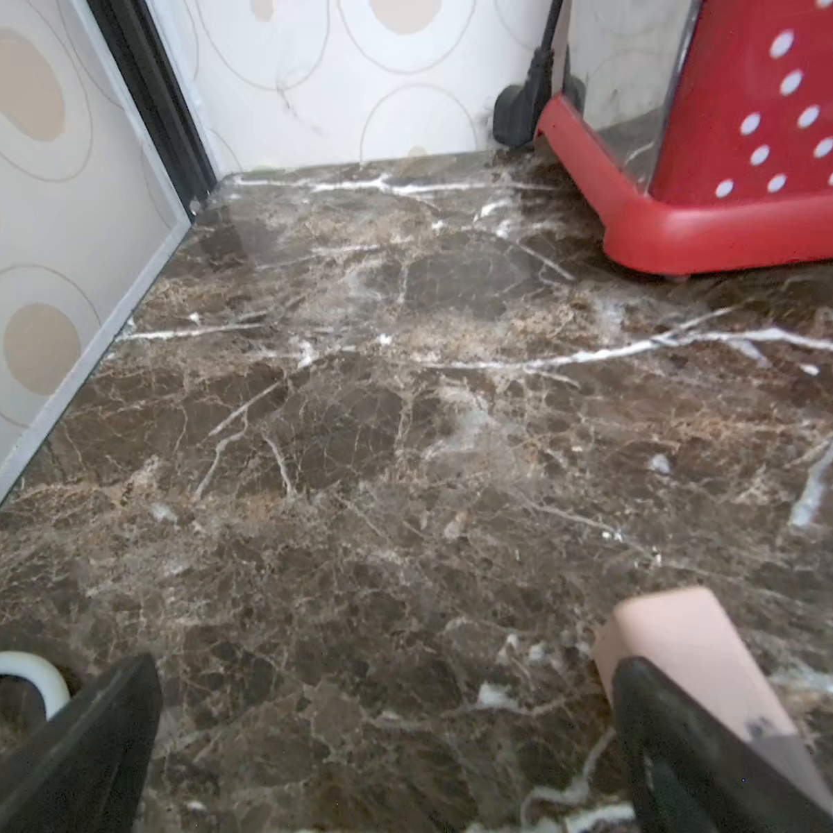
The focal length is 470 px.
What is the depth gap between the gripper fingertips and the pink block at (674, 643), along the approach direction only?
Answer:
roughly 15 mm
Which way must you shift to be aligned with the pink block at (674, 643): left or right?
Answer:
right
